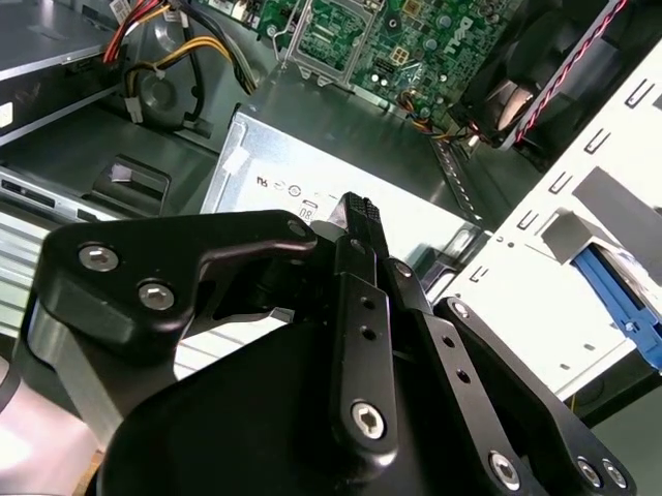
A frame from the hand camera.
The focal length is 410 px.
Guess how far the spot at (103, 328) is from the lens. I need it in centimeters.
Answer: Roughly 6.7 centimeters from the viewpoint.
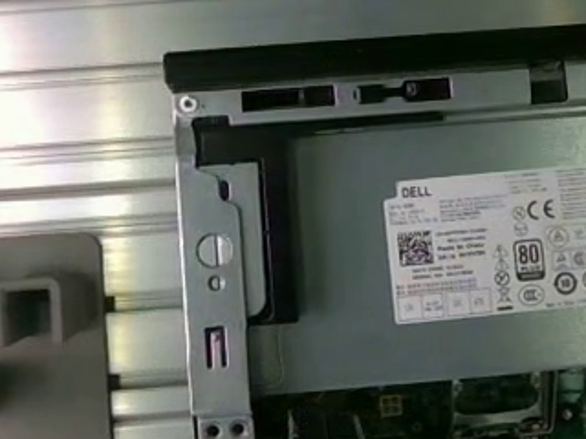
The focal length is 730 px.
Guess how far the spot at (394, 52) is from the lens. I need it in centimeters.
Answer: Roughly 20.6 centimeters from the viewpoint.
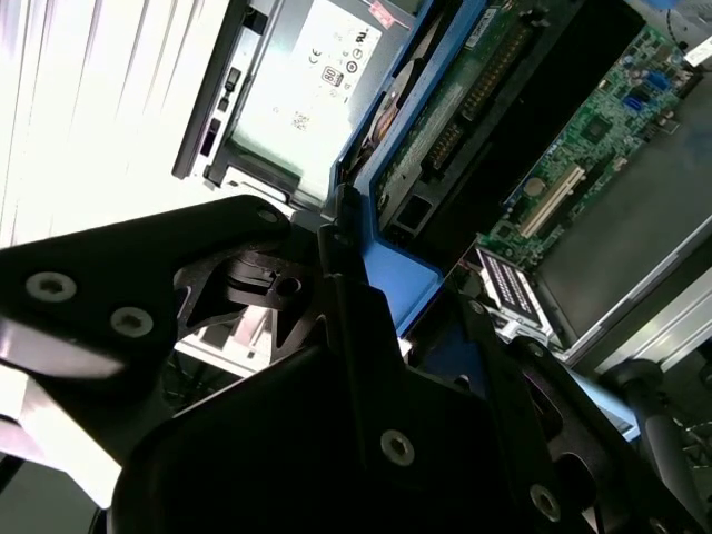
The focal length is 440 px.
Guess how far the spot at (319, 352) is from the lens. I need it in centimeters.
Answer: Roughly 8.5 centimeters from the viewpoint.
